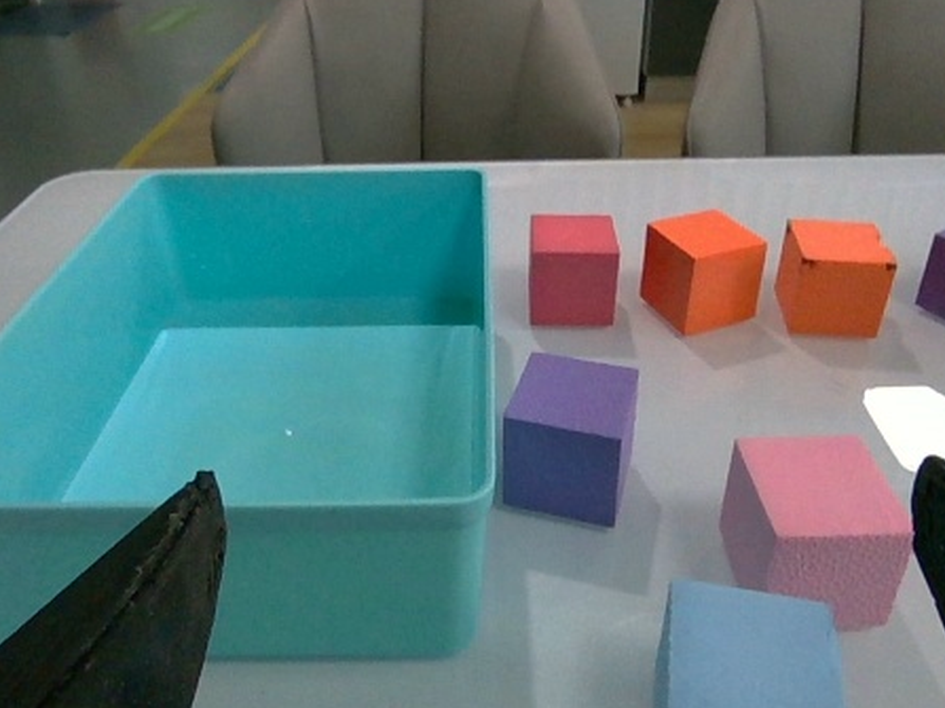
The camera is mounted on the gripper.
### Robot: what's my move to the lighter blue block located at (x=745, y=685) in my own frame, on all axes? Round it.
The move is 3 inches right, 7 inches down and 4 inches forward.

